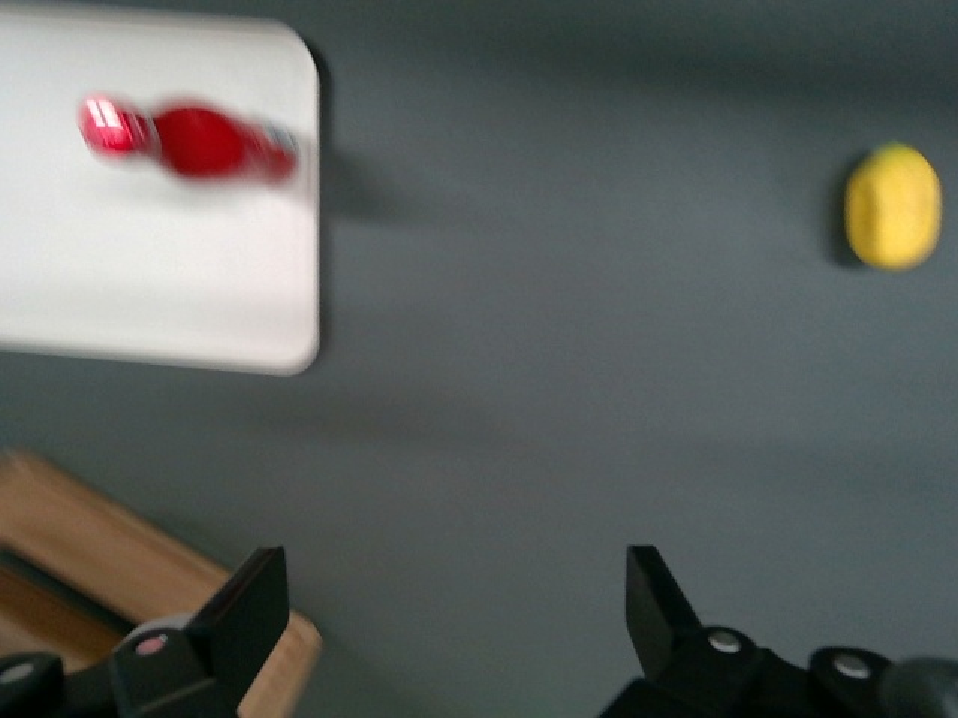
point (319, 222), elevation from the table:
0.0cm.
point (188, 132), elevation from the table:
13.2cm.
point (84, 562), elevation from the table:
7.3cm.
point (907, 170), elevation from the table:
4.7cm.
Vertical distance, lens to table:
47.7cm.
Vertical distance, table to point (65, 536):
5.8cm.
